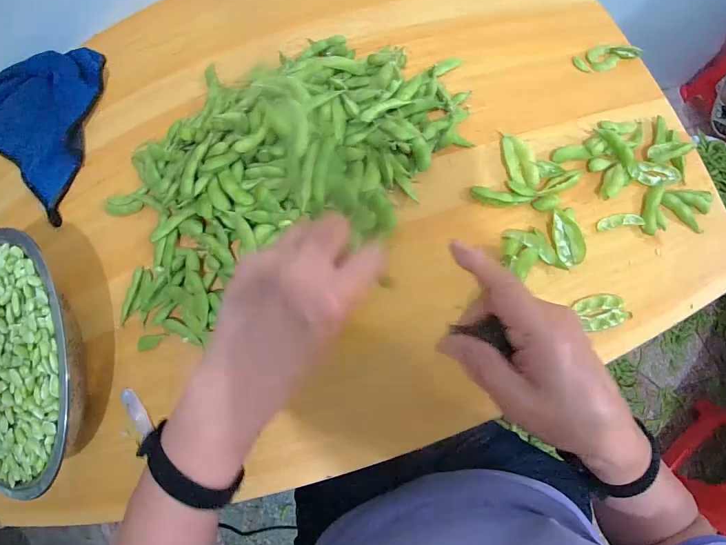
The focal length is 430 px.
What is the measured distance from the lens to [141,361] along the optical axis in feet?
1.10

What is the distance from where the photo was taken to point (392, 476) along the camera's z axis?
40.0 cm

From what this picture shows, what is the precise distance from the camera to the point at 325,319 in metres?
0.21

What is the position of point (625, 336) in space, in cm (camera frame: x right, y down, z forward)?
(21.8, 5.8, 30.6)

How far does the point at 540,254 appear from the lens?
0.31 m

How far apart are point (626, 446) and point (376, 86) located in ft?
1.09

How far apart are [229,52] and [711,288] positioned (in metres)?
0.56

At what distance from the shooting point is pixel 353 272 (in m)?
0.23

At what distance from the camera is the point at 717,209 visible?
12.27 inches

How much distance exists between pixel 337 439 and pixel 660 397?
105.7 cm

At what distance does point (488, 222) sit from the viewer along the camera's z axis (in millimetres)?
339

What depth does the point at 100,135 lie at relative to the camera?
1.311 feet

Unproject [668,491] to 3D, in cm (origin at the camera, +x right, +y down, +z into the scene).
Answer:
(22.1, 17.5, 22.9)

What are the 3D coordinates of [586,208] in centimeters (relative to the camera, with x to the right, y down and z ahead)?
(19.2, -5.5, 32.8)

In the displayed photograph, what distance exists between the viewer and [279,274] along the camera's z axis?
21.2 cm
